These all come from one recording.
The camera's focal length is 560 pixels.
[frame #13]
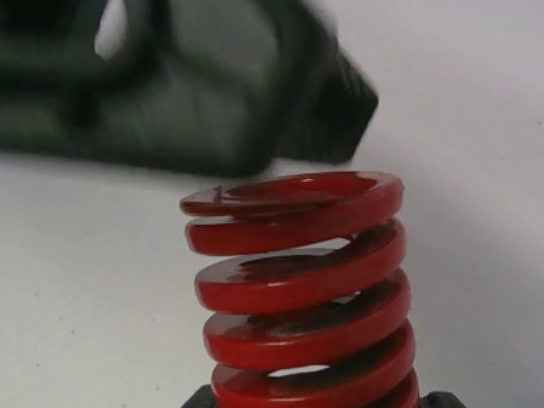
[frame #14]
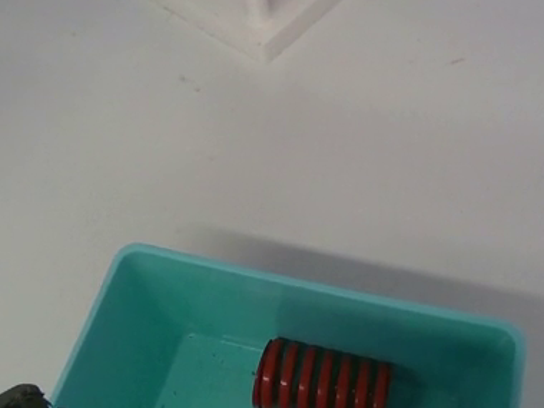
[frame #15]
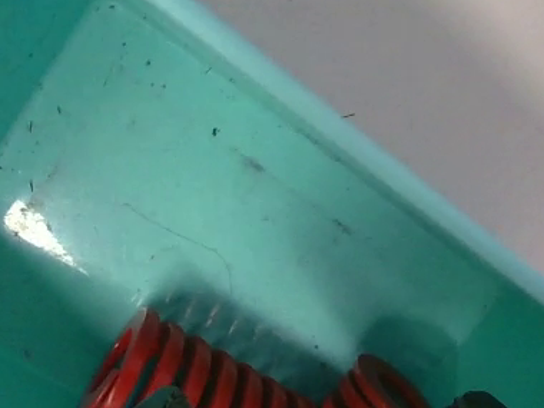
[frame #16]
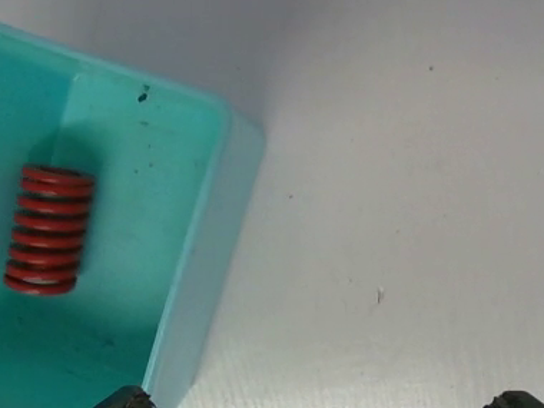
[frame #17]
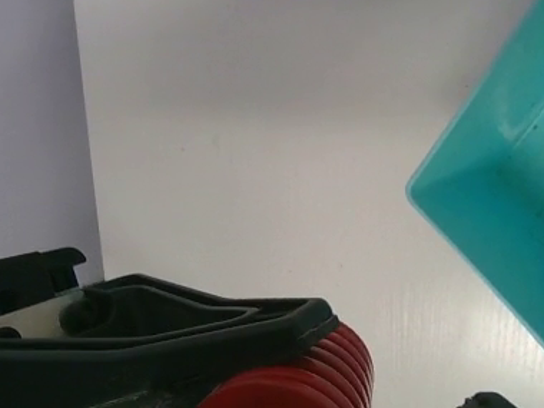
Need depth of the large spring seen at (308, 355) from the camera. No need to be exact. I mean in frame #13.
The depth is 7 cm.
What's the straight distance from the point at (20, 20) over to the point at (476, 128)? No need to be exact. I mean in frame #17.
57 cm
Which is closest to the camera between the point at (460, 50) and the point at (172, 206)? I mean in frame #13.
The point at (172, 206) is nearer.
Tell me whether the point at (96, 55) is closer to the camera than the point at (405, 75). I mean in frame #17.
No
